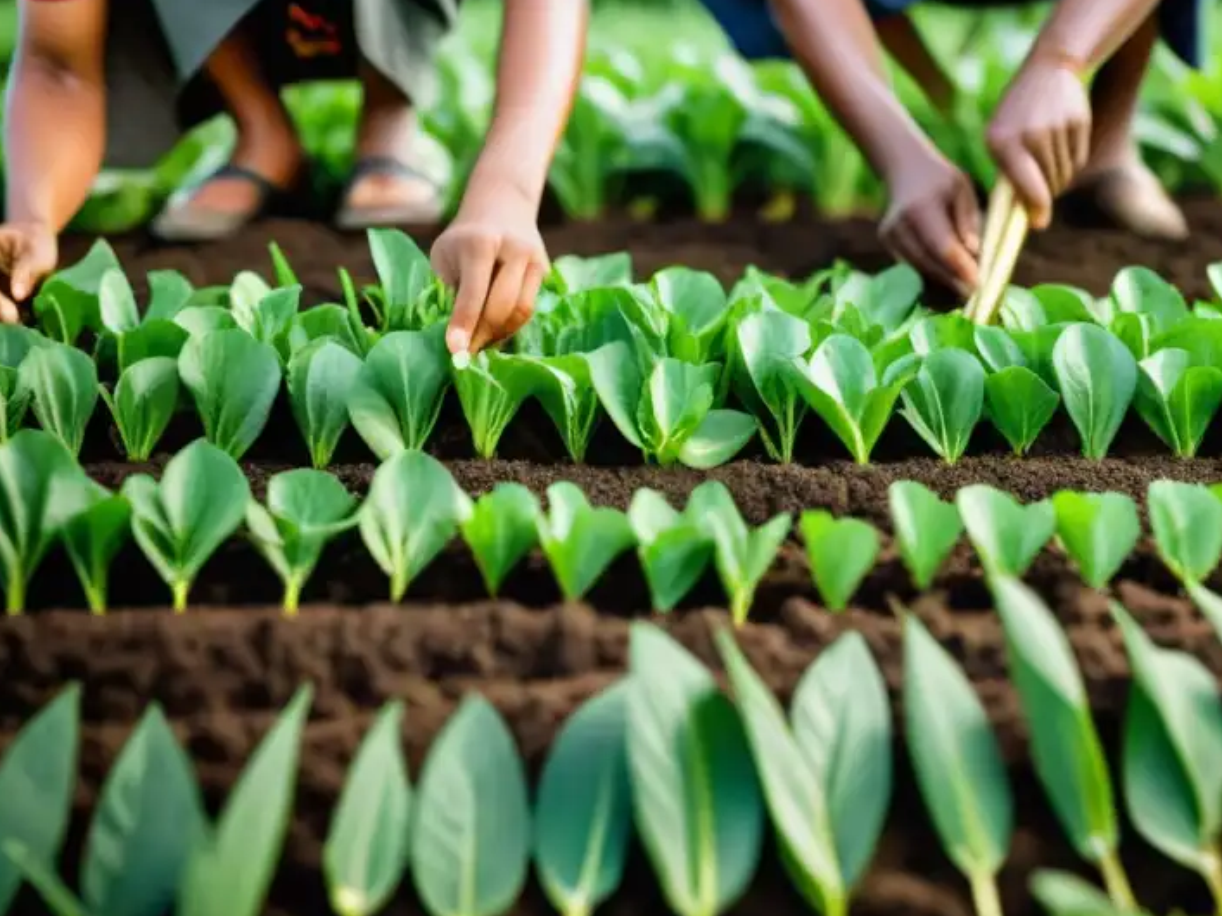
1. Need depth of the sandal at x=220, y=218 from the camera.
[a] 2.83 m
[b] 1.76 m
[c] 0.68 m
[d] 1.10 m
[a] 2.83 m
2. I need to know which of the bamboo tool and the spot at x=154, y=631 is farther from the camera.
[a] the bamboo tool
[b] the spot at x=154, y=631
[a] the bamboo tool
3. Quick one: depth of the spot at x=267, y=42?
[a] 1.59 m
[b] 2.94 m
[b] 2.94 m
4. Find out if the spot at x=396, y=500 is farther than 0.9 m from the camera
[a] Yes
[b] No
[a] Yes
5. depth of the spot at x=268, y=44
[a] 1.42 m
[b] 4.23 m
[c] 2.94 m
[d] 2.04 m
[c] 2.94 m
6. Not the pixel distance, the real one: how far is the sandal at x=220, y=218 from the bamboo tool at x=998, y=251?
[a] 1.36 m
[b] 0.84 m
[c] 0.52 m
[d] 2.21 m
[b] 0.84 m
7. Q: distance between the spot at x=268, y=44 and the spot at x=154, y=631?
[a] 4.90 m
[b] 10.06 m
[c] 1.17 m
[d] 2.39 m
[c] 1.17 m
